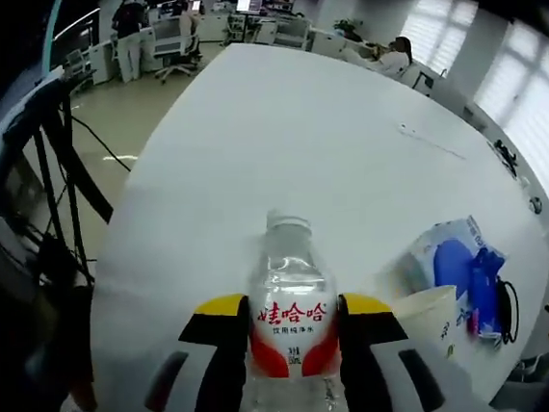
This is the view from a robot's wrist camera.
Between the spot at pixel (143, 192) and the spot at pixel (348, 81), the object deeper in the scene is the spot at pixel (348, 81).
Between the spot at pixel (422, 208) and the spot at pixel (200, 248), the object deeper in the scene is the spot at pixel (422, 208).
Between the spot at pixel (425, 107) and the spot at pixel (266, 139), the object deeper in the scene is the spot at pixel (425, 107).
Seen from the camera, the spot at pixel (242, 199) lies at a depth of 20 cm.
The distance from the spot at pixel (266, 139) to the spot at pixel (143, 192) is 17 cm.
